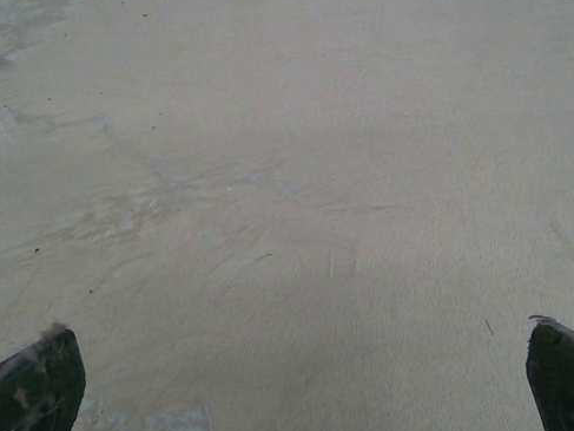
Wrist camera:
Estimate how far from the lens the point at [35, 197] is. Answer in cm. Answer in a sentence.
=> Along the camera's viewing axis, the point at [35, 197] is 21.4 centimetres out.
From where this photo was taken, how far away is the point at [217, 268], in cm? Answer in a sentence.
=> The point at [217, 268] is at a depth of 18.5 centimetres.
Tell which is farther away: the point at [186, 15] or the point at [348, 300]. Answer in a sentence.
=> When the point at [186, 15] and the point at [348, 300] are compared by camera distance, the farther is the point at [186, 15].
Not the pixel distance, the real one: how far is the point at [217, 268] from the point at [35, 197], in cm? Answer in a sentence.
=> The distance of the point at [217, 268] from the point at [35, 197] is about 9.8 centimetres.
